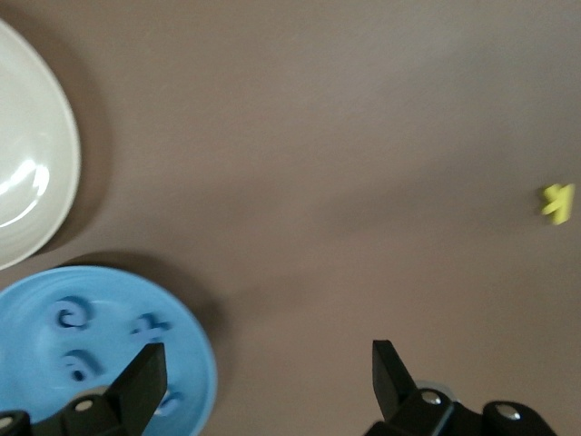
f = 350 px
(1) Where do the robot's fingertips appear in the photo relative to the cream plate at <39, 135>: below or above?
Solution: Below
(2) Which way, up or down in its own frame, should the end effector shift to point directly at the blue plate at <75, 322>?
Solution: Down
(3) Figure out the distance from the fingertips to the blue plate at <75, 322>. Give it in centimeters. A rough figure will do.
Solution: 21 cm
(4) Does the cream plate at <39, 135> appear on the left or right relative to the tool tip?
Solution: Left
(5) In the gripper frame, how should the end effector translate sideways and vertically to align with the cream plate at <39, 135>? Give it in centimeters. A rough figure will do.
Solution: Left 18 cm and up 11 cm
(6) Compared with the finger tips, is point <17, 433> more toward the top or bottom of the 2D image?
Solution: Bottom
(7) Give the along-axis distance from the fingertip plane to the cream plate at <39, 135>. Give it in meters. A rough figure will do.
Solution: 0.12 m
